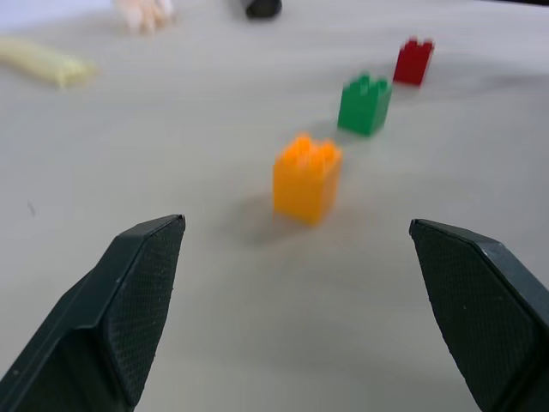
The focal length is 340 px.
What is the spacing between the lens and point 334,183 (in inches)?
8.17

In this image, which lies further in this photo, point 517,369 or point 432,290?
point 432,290

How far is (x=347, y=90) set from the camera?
284 mm

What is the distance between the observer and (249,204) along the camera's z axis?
0.213 m

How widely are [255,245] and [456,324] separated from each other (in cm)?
12.4

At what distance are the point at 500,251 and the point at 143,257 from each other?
0.076m

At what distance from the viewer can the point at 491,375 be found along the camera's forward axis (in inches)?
2.61

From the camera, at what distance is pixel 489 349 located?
67 mm

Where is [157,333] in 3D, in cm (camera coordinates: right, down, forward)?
(-2.7, 2.9, 7.8)

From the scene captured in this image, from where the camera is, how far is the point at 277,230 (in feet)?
0.654

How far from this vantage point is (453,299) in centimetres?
8.0

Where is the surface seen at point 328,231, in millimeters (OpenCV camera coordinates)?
(31, 14, 197)

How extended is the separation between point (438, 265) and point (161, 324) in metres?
0.071

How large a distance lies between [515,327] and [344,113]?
0.825 ft

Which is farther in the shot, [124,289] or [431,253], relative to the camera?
[431,253]

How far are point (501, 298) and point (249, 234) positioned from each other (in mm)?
143

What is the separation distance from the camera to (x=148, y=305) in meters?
0.073

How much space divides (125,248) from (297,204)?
14.0 centimetres

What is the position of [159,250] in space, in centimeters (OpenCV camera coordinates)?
(-2.7, 1.0, 7.9)

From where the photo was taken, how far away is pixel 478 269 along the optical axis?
7.1 cm
